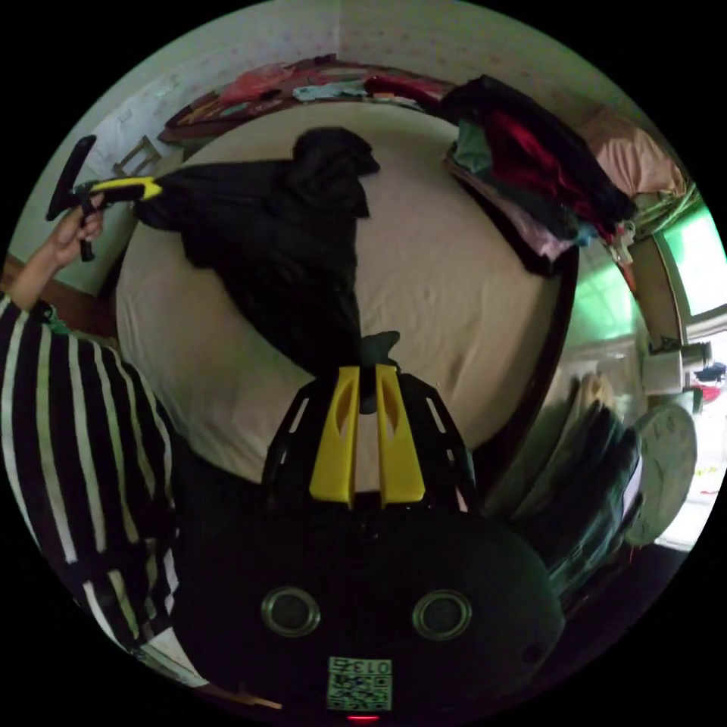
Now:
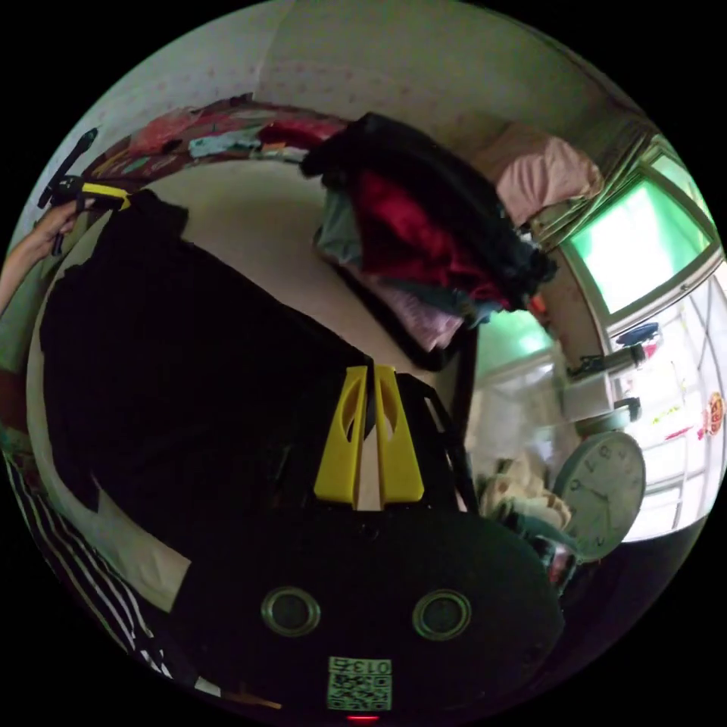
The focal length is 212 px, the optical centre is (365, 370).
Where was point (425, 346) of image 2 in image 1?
[537, 251]
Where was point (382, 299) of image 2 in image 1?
[500, 209]
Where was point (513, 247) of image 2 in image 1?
[601, 178]
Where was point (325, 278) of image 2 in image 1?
[453, 187]
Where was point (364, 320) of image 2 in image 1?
[486, 222]
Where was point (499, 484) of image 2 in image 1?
[592, 384]
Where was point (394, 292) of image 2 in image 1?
[510, 204]
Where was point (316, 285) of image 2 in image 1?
[446, 189]
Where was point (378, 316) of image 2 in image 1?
[497, 223]
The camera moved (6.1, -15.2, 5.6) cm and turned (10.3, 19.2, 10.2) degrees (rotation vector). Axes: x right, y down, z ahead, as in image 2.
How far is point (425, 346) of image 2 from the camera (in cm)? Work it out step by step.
Same point in image 1: (537, 251)
Lens distortion: too large to triangulate
Estimated depth: about 31.8 cm
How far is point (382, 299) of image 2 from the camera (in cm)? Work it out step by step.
Same point in image 1: (500, 209)
Lens distortion: too large to triangulate
Estimated depth: about 33.2 cm
